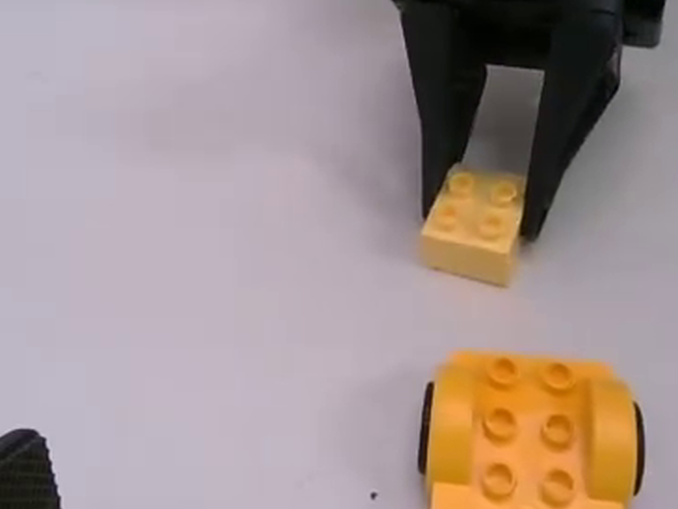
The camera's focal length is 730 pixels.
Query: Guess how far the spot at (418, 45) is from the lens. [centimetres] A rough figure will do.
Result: approx. 25 centimetres
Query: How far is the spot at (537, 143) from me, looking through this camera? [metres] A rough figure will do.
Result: approx. 0.24 metres
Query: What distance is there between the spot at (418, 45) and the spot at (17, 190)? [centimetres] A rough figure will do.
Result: approx. 18 centimetres
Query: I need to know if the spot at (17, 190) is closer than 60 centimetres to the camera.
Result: yes
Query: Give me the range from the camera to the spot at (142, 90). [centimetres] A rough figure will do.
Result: approx. 35 centimetres
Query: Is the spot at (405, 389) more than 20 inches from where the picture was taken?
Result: no
